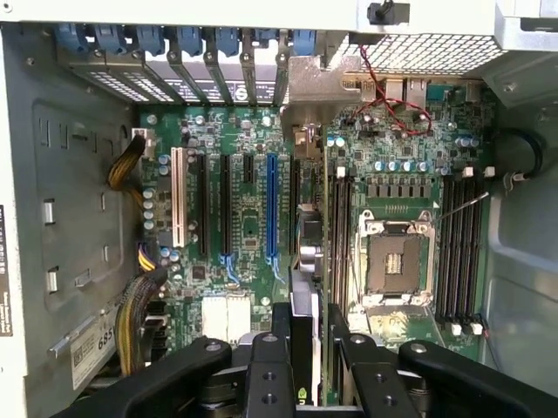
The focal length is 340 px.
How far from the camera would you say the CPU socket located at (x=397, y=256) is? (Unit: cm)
32.0 centimetres

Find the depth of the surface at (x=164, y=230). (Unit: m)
0.307 metres

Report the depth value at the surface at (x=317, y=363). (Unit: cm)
13.0 centimetres

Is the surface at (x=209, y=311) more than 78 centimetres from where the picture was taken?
no

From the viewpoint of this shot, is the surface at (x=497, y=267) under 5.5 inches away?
no

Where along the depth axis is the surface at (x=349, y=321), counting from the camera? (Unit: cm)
32.2 centimetres

